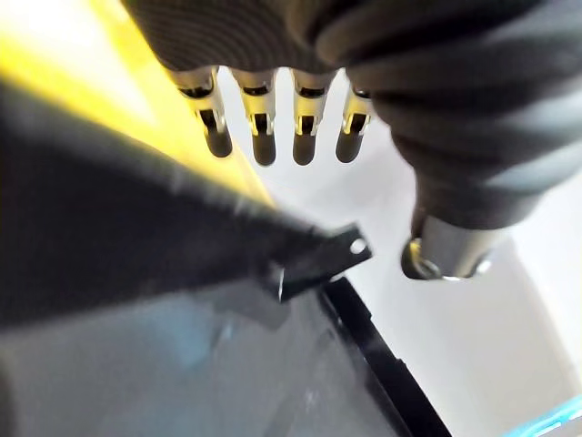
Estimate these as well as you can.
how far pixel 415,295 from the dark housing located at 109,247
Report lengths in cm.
54.0 cm
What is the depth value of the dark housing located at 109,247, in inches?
2.6 in
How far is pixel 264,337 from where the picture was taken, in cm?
13.8 cm
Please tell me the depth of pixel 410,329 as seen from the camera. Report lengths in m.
0.519 m
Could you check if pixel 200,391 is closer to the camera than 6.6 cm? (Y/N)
N
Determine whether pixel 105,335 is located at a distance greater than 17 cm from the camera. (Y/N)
N
